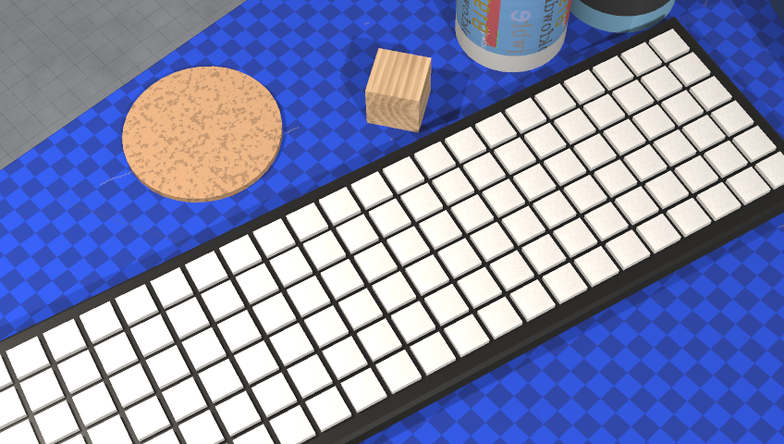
The coaster located at <202, 134> is at a depth of 646 millimetres.
The real-world distance between the cube located at <398, 90> and the keyboard located at <412, 265> is approximately 100 millimetres.
A string stretched from the spot at <271, 80> to the coaster located at <202, 134> would measure 53 millimetres.
Measured in 3D, the distance from the spot at <410, 162> to the spot at <729, 93> is 181 millimetres.
